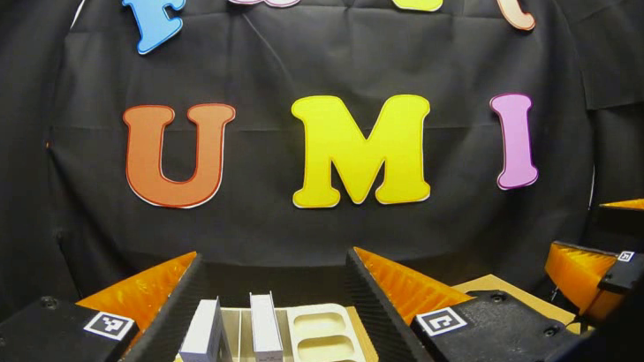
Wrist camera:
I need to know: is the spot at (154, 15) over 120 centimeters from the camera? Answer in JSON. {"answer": false}
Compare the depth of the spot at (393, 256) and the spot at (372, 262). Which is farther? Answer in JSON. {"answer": "spot at (393, 256)"}
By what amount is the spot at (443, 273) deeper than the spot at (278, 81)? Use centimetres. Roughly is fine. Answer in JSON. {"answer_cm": 13}
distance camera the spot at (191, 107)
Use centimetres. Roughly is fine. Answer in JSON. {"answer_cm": 54}
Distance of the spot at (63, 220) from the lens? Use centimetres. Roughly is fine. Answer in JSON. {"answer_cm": 50}
